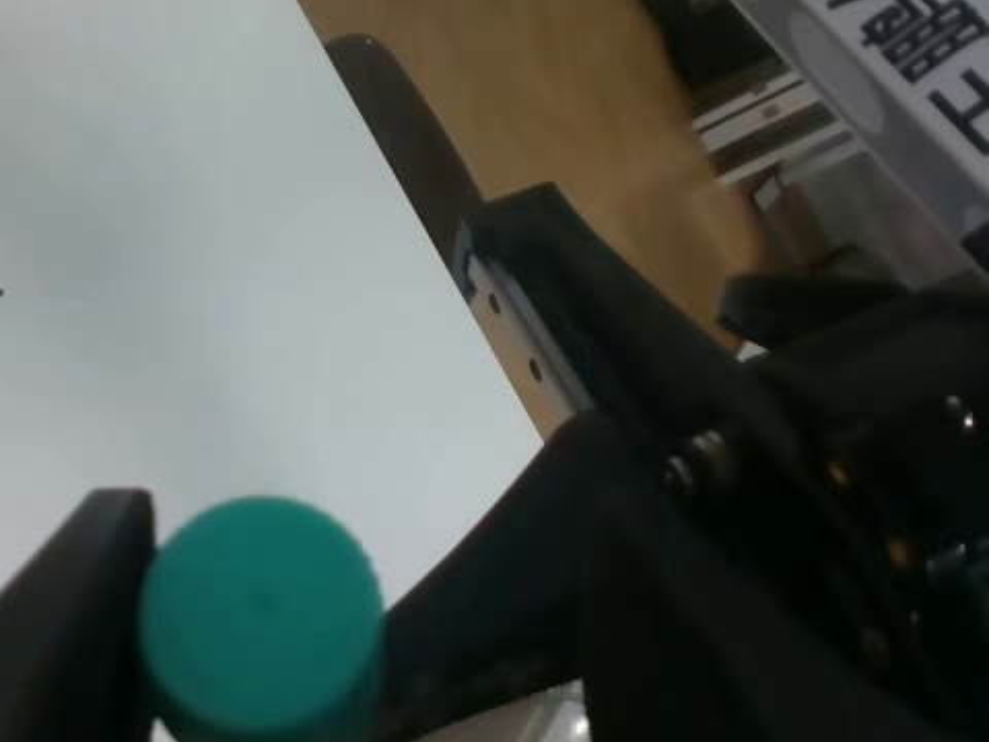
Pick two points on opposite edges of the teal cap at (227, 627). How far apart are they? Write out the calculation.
Actual size ≈ 2.1 cm
Opposite edges: (139, 627), (382, 627)
Size in pixels = 382 − 139 = 243 px
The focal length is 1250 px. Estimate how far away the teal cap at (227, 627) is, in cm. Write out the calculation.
Distance = focal length × actual size ÷ size in pixels = 1250 × 2.1 ÷ 243 = 10.8 cm
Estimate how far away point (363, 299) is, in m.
0.59
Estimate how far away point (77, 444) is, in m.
0.43
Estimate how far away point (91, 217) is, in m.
0.48
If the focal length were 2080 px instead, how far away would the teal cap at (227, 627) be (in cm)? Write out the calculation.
Distance = focal length × actual size ÷ size in pixels = 2080 × 2.1 ÷ 243 = 18.0 cm
